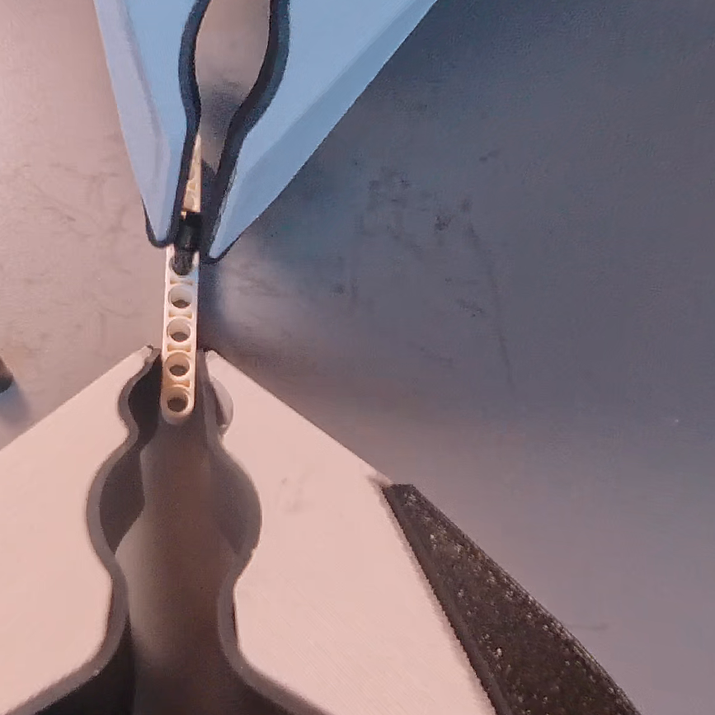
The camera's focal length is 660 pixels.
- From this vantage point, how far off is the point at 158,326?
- About 151 millimeters
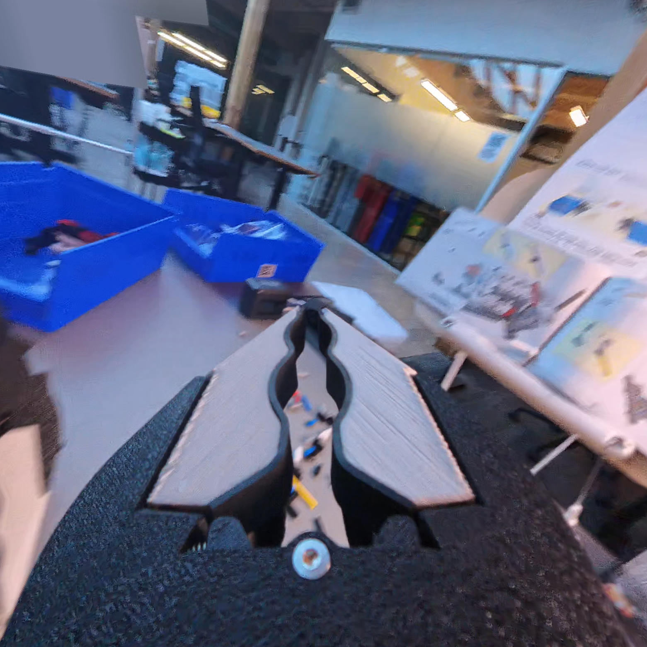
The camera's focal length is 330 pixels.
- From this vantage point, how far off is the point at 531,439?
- About 2071 millimeters
